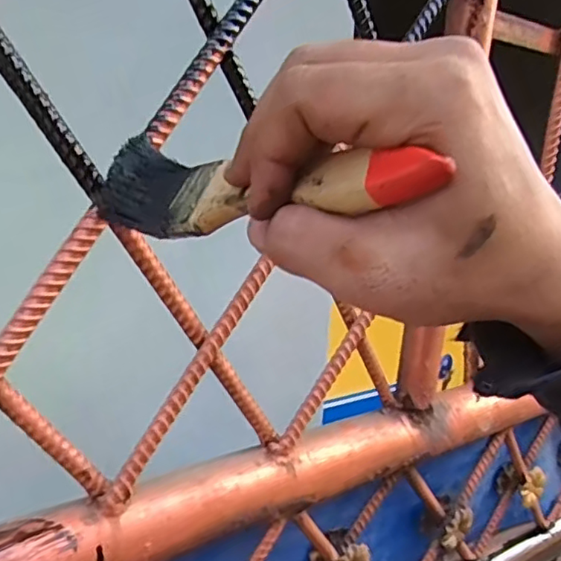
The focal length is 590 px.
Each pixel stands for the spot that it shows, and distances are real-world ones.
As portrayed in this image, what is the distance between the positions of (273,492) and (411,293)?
248 millimetres

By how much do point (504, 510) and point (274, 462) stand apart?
0.365 metres

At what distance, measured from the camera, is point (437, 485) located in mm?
544

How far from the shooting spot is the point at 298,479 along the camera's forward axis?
0.386 m

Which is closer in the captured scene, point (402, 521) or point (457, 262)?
point (457, 262)

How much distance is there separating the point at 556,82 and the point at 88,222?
40.4 cm

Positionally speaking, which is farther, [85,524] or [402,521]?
[402,521]

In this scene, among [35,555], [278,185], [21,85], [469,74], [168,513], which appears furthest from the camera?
[168,513]

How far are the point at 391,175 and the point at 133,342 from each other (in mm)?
297

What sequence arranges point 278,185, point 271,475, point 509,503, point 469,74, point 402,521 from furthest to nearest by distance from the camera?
point 509,503 → point 402,521 → point 271,475 → point 278,185 → point 469,74

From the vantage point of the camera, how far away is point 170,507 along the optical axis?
0.334 meters

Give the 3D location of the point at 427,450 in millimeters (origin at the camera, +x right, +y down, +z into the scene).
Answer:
(116, 134, 463)

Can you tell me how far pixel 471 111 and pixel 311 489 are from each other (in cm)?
29.9

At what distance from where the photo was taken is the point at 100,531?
0.310 m

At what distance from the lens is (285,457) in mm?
387

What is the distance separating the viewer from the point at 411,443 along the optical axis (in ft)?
1.480

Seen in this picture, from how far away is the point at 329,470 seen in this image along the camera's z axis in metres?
0.400

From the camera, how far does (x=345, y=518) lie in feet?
1.529

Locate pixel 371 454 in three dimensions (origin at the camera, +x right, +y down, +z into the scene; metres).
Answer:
(0.066, 0.125, 0.424)

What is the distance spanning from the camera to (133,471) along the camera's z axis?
0.317 m

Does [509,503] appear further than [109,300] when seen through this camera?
Yes

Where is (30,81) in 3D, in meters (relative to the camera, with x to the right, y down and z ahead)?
(-0.109, -0.087, 0.256)

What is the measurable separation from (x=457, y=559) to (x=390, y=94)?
54.6 cm
